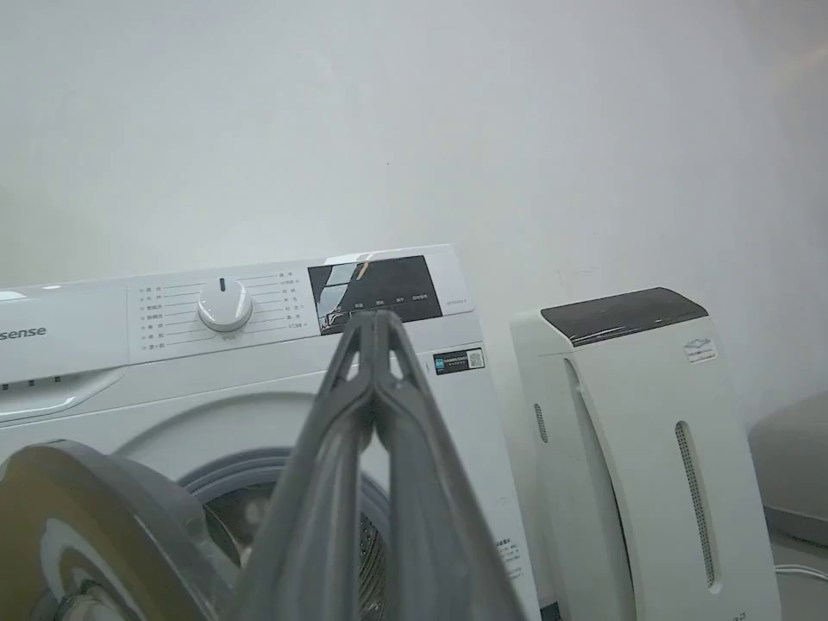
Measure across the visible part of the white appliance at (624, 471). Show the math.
Physical size ≈ 40.4 cm
Endpoints: (542, 488), (748, 447)
Apparent size = √((748 - 542)² + (488 - 447)²) = 210 px
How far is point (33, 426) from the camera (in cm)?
38.3
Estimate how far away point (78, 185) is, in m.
0.935
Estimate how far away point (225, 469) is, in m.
0.431
